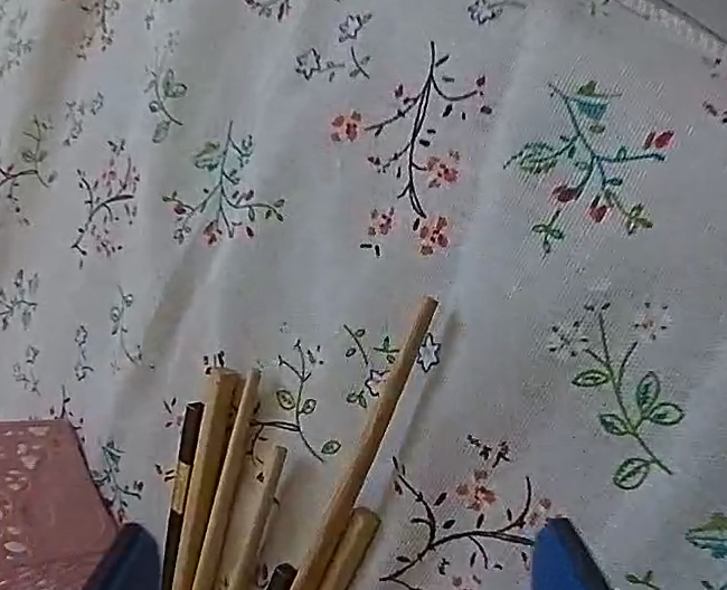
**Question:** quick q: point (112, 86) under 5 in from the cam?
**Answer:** no

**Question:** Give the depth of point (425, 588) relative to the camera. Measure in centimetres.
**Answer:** 18.3 cm

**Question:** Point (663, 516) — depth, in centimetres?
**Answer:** 14.7 cm

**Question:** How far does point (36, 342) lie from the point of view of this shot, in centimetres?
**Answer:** 30.5 cm

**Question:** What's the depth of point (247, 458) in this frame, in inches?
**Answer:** 8.7 in

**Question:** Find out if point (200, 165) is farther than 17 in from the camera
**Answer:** no

